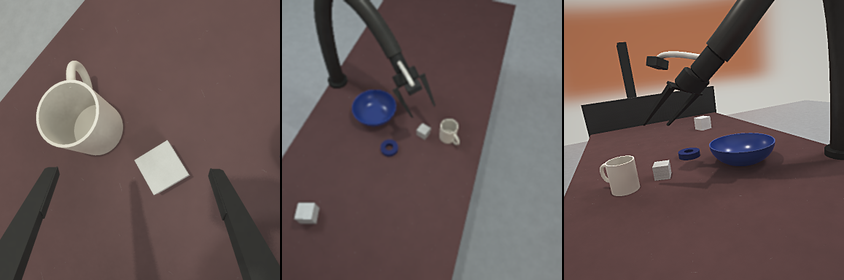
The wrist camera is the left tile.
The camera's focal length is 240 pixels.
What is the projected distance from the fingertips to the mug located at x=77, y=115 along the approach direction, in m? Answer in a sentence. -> In the gripper's forward direction, the gap from the tips to the mug located at x=77, y=115 measures 0.168 m.
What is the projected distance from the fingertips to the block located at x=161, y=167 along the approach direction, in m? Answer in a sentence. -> In the gripper's forward direction, the gap from the tips to the block located at x=161, y=167 measures 0.075 m.
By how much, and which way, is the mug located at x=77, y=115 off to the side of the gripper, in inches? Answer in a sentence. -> The arm's lateral step to align the jaws with the mug located at x=77, y=115 is 3.0 in to the left.
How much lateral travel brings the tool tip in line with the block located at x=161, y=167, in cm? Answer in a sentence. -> Taken left-right from the claw, the block located at x=161, y=167 is located 2.8 cm to the right.
